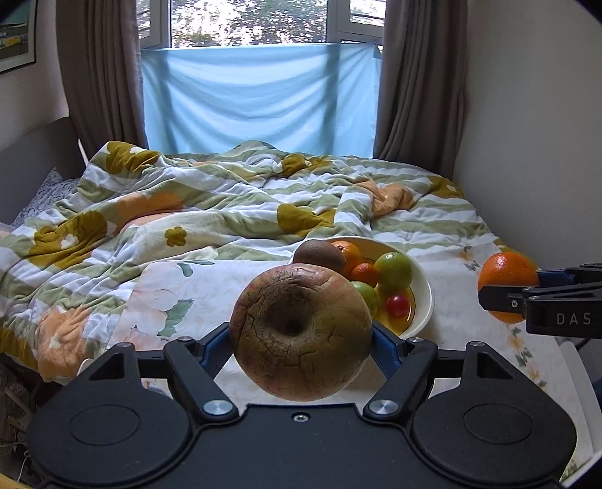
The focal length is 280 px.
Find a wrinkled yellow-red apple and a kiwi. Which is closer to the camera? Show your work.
Wrinkled yellow-red apple: at (300, 330), depth ≈ 11.4 cm
Kiwi: at (314, 252), depth ≈ 32.3 cm
Depths: 11.4 < 32.3
Closer to the camera: wrinkled yellow-red apple
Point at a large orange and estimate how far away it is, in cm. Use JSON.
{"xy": [506, 267], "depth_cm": 15.7}
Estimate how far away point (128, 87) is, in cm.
98.0
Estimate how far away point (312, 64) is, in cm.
116.5
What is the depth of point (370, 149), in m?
1.490
